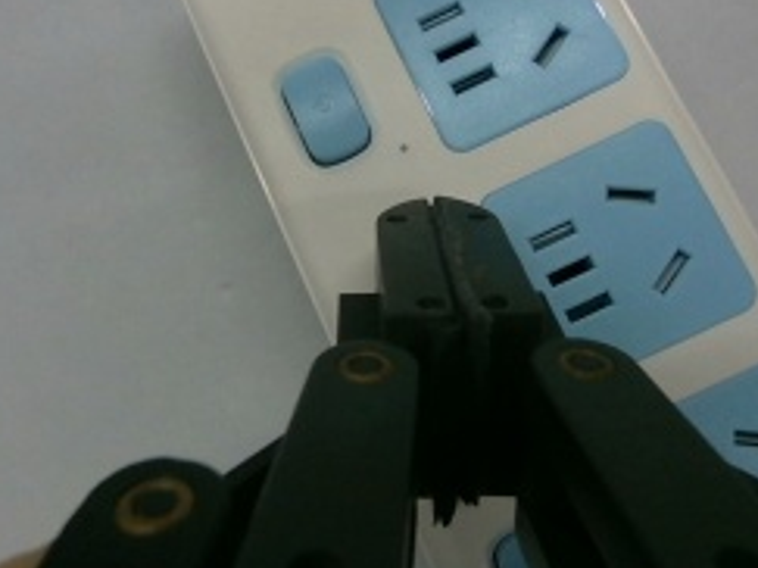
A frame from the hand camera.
Hey, how wide's the blue switch button @ (322, 113) in cm? No need to be exact.
-> 1 cm
how long the blue switch button @ (322, 113) is in cm? No need to be exact.
-> 2 cm
Camera distance of the strip @ (450, 117)?
1) 5 cm
2) 11 cm
-> 2)
Quick one: depth of the blue switch button @ (322, 113)?
1) 43 cm
2) 12 cm
3) 22 cm
-> 2)
